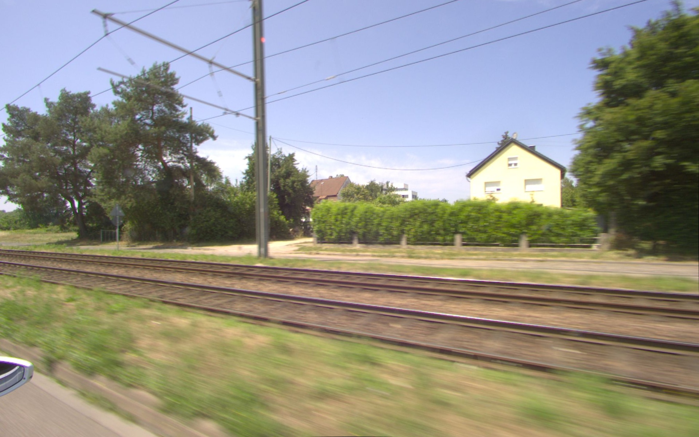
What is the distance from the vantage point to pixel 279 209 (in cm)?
4003

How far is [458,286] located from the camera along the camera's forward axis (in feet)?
29.7

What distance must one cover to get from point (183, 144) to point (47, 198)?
23.9 metres

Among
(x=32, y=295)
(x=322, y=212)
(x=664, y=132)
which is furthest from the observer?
(x=322, y=212)

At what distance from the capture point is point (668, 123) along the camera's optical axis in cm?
1285

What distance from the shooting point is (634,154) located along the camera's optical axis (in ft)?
44.2

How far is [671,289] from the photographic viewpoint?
7713mm

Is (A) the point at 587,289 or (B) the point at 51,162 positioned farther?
(B) the point at 51,162

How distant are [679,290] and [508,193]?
38122 millimetres

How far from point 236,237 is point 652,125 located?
30306 millimetres

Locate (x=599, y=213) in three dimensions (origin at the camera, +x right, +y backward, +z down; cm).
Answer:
(1372, -1964, -60)

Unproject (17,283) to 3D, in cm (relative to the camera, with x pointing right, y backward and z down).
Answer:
(-773, -830, 131)

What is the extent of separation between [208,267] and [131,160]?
59.5 ft

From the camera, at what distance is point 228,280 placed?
1043 centimetres

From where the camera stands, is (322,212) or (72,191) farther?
(72,191)

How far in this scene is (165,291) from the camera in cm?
924

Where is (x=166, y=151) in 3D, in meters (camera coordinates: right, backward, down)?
(-16.99, -33.16, -6.59)

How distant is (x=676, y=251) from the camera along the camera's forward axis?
45.8 ft

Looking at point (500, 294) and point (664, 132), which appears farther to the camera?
point (664, 132)

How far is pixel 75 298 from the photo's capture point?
253 inches

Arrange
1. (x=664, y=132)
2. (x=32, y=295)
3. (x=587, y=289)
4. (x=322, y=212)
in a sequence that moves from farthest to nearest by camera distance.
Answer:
(x=322, y=212) > (x=664, y=132) > (x=587, y=289) > (x=32, y=295)

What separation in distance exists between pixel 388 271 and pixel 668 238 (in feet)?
38.3

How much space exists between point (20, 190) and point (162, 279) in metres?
35.1
